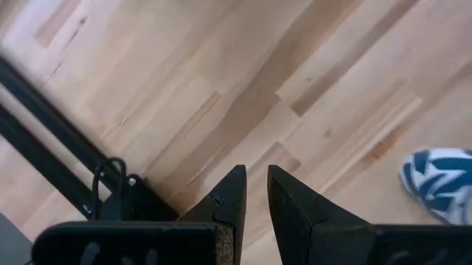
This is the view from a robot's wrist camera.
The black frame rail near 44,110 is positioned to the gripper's left.
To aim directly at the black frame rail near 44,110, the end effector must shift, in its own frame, down.
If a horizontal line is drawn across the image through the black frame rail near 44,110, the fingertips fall below it.
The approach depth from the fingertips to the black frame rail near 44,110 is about 8 inches.
